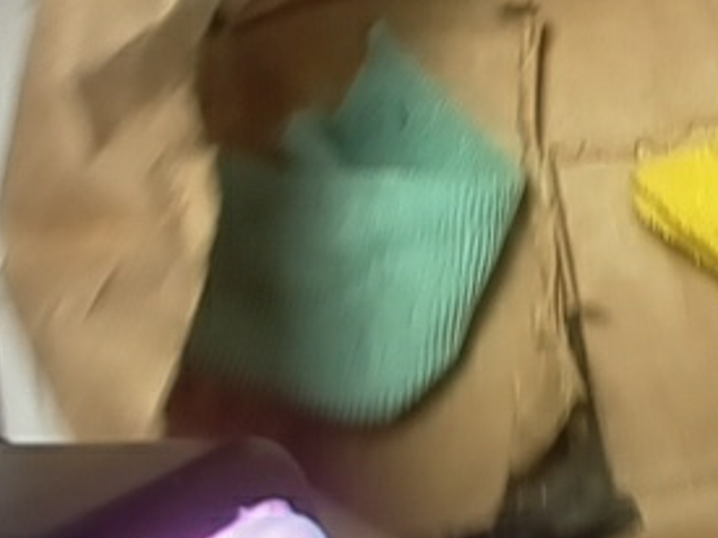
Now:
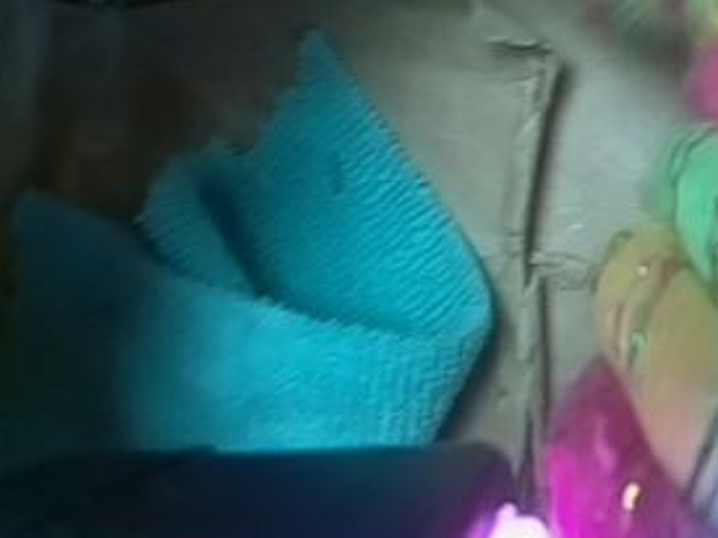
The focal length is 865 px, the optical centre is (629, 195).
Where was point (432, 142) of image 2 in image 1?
[465, 82]
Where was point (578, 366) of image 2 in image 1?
[582, 210]
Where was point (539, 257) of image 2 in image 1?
[546, 143]
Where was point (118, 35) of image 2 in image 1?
[234, 46]
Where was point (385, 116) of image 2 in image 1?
[431, 70]
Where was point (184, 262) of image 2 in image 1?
[316, 168]
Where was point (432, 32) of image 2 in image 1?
[456, 13]
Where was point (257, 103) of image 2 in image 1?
[341, 75]
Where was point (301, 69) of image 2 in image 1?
[369, 49]
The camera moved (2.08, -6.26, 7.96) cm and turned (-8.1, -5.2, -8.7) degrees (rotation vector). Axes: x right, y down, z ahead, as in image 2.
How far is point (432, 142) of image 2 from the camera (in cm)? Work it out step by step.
Match in image 1: (465, 82)
Lens distortion: small
Without the rotation = (465, 82) rotated by (8.1, 5.2, 8.7) degrees = (570, -61)
Disparity in y = -61 − 142 = -203 px
Pixels from centre = -61 − 195 = -256 px
Depth = (focal length × move down − pixels from centre × move ahead) / disparity = (865 × (-6.26) − (-256) × 7.96) / (-203) = (-5414.9 − (-2037.76)) / (-203) = -3377.14 / (-203) = 16.6 cm
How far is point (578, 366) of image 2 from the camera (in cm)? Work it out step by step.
Match in image 1: (582, 210)
Lens distortion: small
Without the rotation = (582, 210) rotated by (8.1, 5.2, 8.7) degrees = (668, 86)
Disparity in y = 86 − 366 = -280 px
Pixels from centre = 86 − 195 = -109 px
Depth = (focal length × move down − pixels from centre × move ahead) / disparity = (865 × (-6.26) − (-109) × 7.96) / (-280) = (-5414.9 − (-867.64)) / (-280) = -4547.26 / (-280) = 16.2 cm
